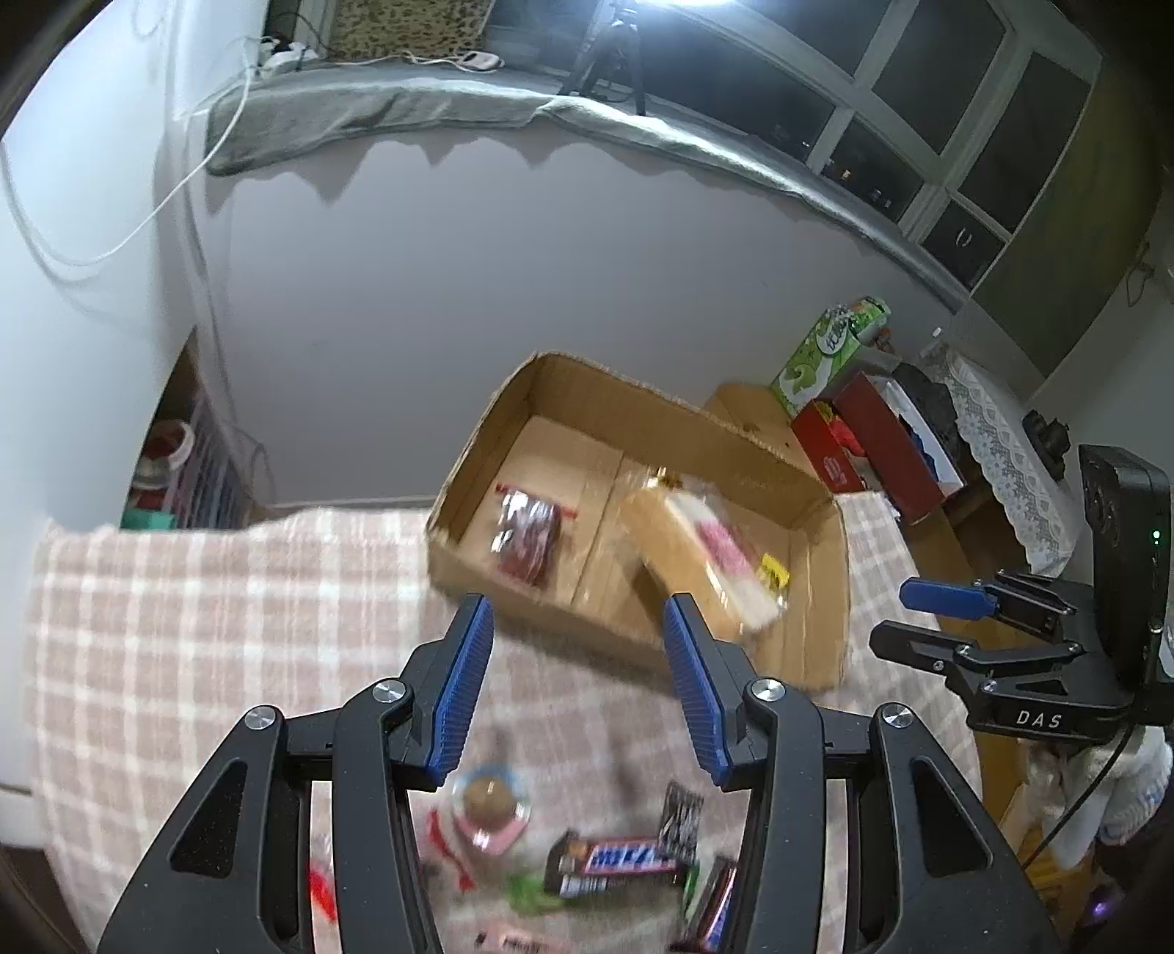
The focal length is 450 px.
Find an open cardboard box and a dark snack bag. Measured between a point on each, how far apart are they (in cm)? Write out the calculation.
Open cardboard box: at (742, 448), depth ≈ 31.9 cm
Dark snack bag: at (525, 535), depth ≈ 24.6 cm
Difference across the image ≈ 16.0 cm
Depth difference = 31.9 − 24.6 = 7.3 cm
Distance = √(difference across the image² + depth difference²) = √(16.0² + 7.3²) = 17.6 cm
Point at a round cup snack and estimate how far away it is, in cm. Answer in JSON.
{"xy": [489, 803], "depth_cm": 18.1}
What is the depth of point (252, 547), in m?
0.222
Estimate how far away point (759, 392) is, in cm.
92.0
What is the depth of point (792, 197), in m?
0.533
